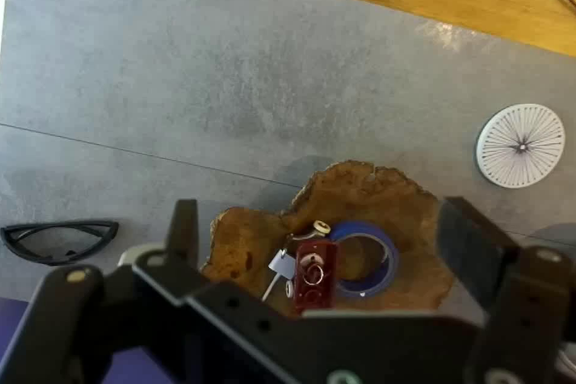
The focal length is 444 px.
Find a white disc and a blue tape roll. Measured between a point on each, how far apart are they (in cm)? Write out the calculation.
White disc: at (520, 145), depth: about 52.9 cm
Blue tape roll: at (386, 274), depth: about 52.7 cm
Offset across the image: about 22.1 cm
Depth offset = 52.9 - 52.7 = 0.2 cm
Total distance = sqrt(offset across the image^2 + depth offset^2) = sqrt(22.1^2 + 0.2^2) = 22.1 cm
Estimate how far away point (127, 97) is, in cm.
50.0
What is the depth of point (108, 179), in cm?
52.6
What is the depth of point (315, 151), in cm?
52.7
